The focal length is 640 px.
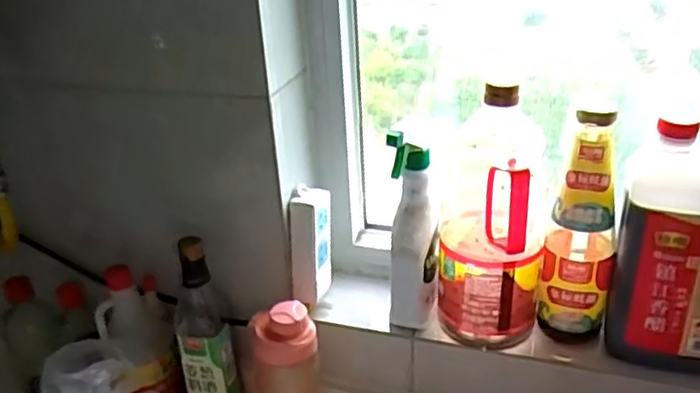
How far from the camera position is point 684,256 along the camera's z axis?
0.643m

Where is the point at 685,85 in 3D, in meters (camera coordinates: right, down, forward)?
(0.394, -0.130, 0.754)

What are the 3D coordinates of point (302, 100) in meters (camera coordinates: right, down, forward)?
(-0.058, -0.118, 0.789)

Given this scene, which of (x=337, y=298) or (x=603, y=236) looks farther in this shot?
(x=337, y=298)

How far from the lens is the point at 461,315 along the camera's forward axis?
2.464 ft

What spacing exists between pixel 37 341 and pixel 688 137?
0.927 meters

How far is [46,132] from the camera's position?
799 millimetres

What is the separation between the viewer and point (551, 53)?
85.3cm

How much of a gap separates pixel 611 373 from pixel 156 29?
28.42 inches

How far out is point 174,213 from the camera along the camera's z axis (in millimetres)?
939

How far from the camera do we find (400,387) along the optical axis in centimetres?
83.6

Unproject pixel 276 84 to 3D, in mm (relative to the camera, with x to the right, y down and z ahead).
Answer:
(-90, -136, 781)

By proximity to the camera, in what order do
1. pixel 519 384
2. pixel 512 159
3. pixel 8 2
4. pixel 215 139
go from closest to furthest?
pixel 512 159
pixel 8 2
pixel 519 384
pixel 215 139

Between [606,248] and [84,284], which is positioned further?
[84,284]

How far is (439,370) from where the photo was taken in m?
0.824

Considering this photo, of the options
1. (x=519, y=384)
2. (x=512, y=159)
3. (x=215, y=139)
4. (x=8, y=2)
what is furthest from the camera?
(x=215, y=139)

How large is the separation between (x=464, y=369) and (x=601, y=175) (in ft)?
1.022

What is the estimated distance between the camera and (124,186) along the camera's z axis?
89.7 cm

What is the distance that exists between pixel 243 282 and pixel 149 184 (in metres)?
0.199

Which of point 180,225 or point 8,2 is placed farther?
point 180,225

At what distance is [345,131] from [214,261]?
11.78 inches

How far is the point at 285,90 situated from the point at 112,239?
0.347 meters

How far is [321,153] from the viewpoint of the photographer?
833 millimetres
